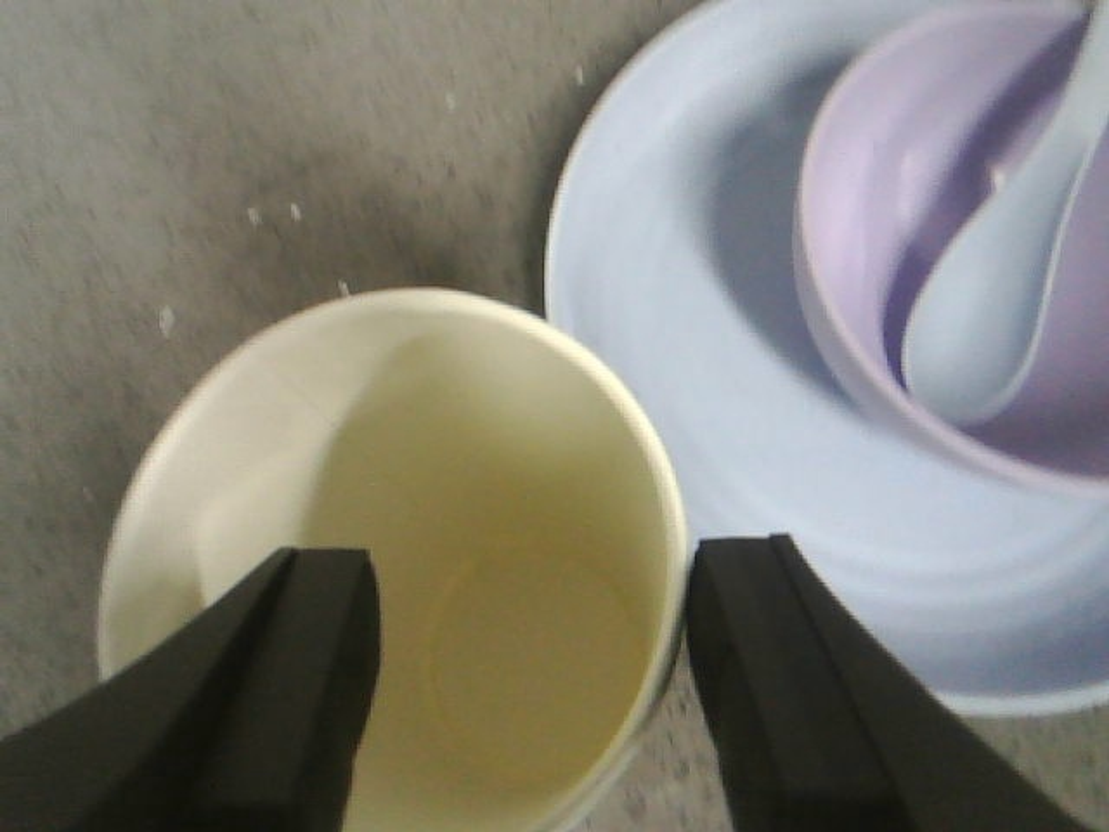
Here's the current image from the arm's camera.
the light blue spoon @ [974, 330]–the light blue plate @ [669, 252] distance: 9 cm
